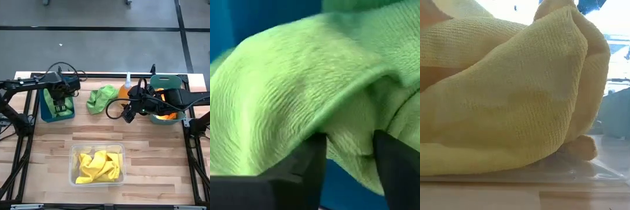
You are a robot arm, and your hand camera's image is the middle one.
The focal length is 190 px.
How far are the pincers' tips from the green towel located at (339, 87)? 3.6 centimetres
